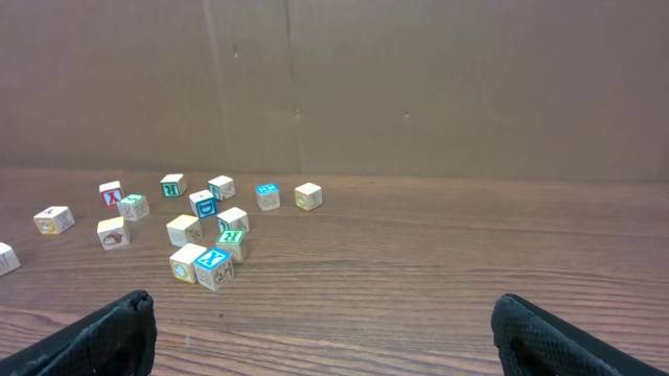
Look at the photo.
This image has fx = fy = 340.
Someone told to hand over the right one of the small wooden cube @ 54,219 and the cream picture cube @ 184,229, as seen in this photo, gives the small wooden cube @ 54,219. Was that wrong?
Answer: Yes.
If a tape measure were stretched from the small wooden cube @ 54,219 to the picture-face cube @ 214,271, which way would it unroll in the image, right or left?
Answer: Right.
